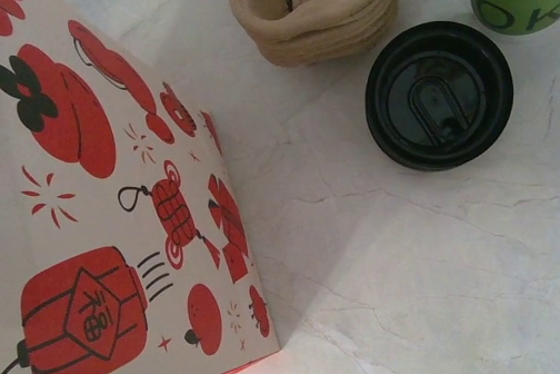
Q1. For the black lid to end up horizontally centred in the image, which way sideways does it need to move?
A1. Left

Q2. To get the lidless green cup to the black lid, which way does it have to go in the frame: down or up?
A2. Down

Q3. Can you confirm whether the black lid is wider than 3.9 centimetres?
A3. Yes

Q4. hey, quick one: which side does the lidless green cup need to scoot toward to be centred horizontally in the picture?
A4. Left

